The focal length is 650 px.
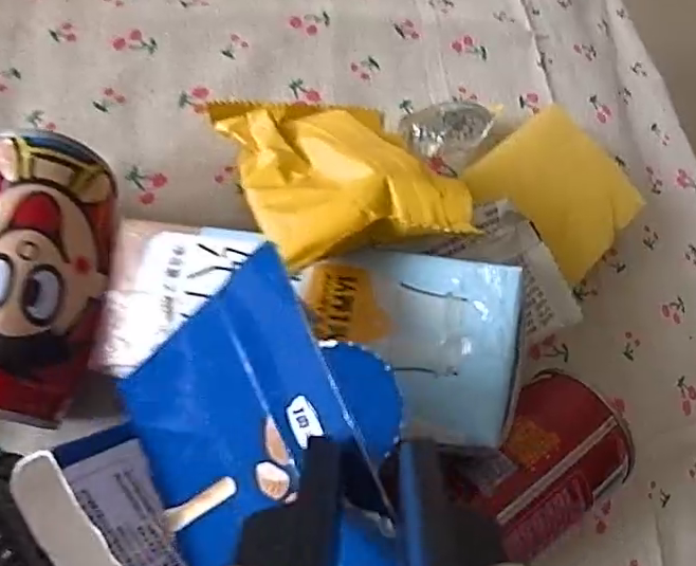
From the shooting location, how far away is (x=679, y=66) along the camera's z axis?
2.942 ft

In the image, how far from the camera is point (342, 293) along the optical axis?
167 millimetres

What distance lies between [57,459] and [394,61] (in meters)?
0.224

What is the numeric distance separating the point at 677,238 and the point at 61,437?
29.7 centimetres

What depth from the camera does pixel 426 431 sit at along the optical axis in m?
0.162

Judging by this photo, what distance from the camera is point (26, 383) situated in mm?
161

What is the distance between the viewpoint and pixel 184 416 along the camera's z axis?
0.156 metres

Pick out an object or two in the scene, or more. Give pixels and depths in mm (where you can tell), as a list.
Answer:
- light blue carton (450, 340): 164 mm
- yellow wrapper (333, 181)
- red can (550, 467): 183 mm
- blue snack box (249, 393): 141 mm
- cartoon can (16, 276): 165 mm

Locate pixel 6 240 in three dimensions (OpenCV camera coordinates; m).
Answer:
(-0.097, -0.012, 0.167)

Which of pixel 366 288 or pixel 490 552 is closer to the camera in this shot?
pixel 490 552

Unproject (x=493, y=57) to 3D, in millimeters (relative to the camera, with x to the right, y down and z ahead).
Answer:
(72, -113, 307)

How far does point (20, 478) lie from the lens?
14.5 centimetres

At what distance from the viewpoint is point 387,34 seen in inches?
11.53

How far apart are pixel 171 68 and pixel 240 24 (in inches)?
1.56

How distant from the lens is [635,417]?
255mm

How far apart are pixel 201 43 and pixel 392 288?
16.2 cm

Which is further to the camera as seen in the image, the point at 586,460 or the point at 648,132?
the point at 648,132

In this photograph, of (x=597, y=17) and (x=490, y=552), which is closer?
(x=490, y=552)
